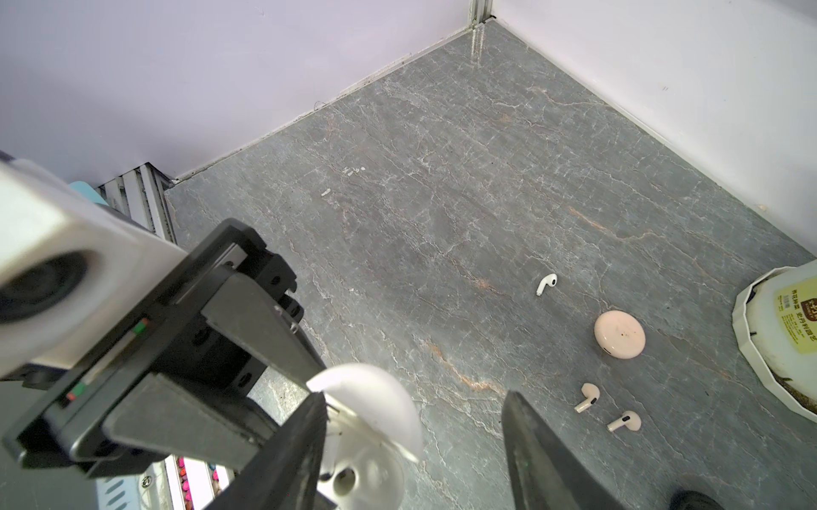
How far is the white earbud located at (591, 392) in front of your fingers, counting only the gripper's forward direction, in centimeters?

14.5 centimeters

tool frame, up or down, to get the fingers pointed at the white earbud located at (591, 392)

down

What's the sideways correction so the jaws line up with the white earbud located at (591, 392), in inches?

7.6 inches to the right

